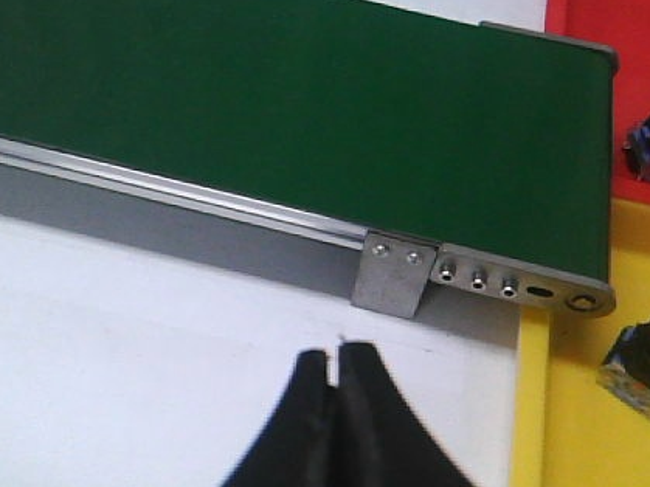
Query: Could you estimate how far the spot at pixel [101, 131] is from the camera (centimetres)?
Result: 35.8 cm
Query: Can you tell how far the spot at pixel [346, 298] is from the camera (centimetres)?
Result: 40.1 cm
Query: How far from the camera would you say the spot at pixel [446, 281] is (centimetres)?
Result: 35.0 cm
